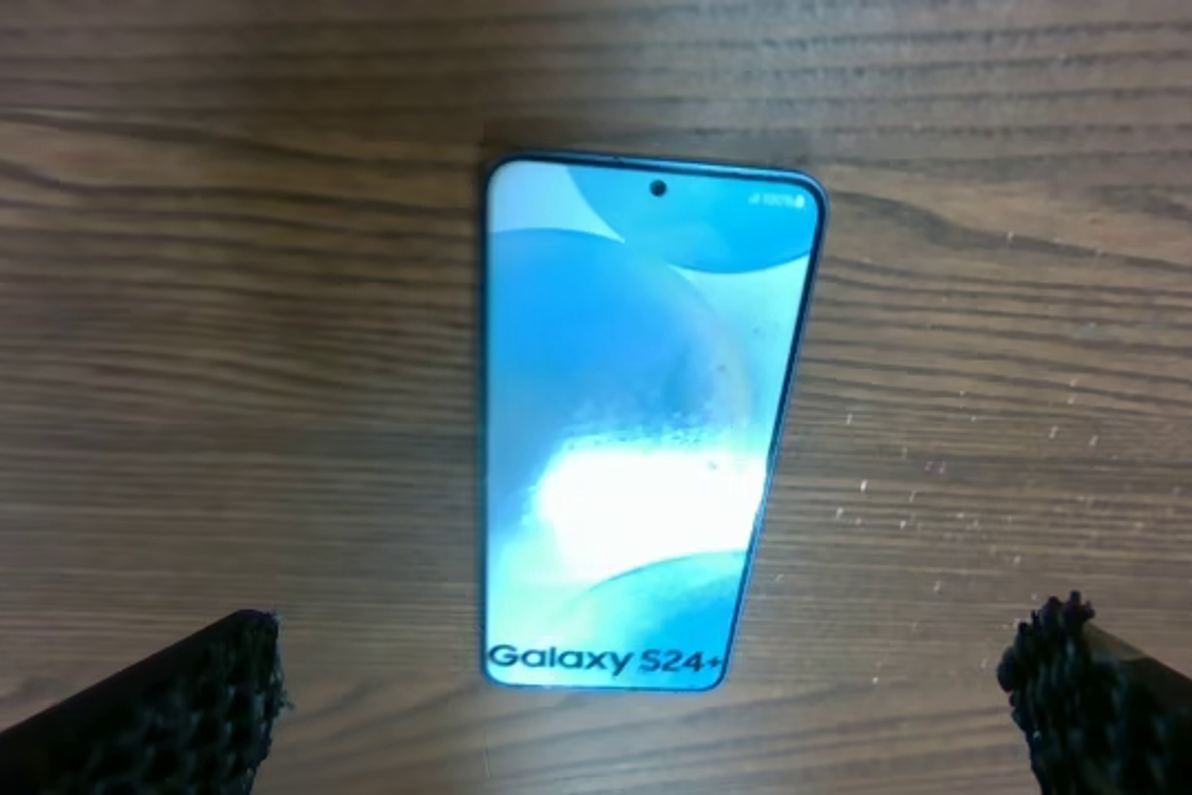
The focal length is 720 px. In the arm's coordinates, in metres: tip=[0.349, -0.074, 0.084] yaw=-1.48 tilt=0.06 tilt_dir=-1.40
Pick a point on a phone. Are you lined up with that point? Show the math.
Phone: pixel (652, 255)
Going straight down, the gripper lands at: (602, 383)
Gap right in the picture ≈ 0.011 m
Gap up in the picture ≈ 0.031 m
Picture right, in the arm's axes = (cos(yaw), sin(yaw)) = (cos(-1.48), sin(-1.48)) = (0.091, -0.996)
Picture up, in the arm's axes = (-sin(yaw), cos(yaw)) = (0.996, 0.091)
Move = gap right × picture right + gap up × picture up = 0.011 × (0.091, -0.996) + 0.031 × (0.996, 0.091) = (0.032, -0.008) m
New position = tip + move = (0.349, -0.074) + (0.032, -0.008) = (0.381, -0.082) m
Length of the move = √(0.032² + (-0.008)²) = 0.033 m
Lined up (within 0.02 m)? 0.033 ≥ 0.02, so no
